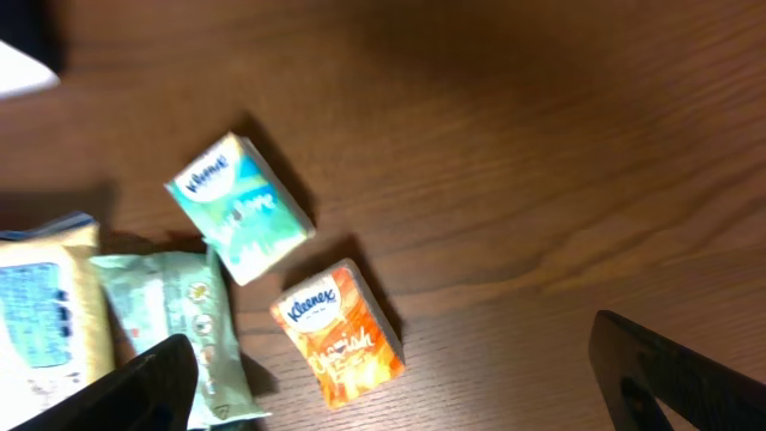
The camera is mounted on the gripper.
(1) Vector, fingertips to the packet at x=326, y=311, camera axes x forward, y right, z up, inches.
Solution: [4.9, -1.2, -0.8]
